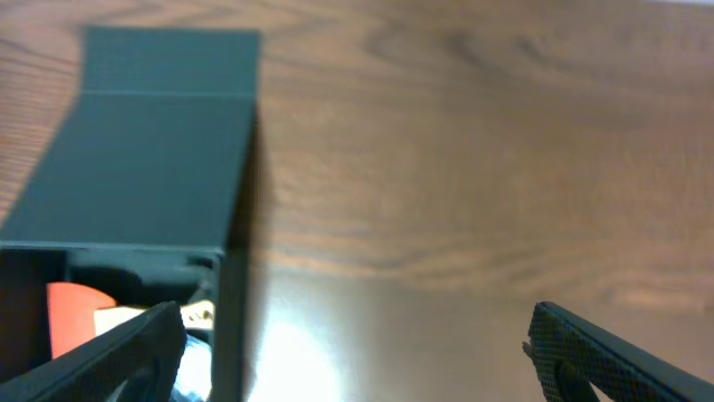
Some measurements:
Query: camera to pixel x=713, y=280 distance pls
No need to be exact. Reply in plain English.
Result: Roughly 382mm.
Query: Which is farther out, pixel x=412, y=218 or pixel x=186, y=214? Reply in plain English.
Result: Probably pixel x=412, y=218.
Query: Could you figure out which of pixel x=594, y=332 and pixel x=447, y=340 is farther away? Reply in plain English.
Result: Pixel x=447, y=340 lies farther out.
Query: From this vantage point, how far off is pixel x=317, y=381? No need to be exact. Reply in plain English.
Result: About 381mm from the camera.
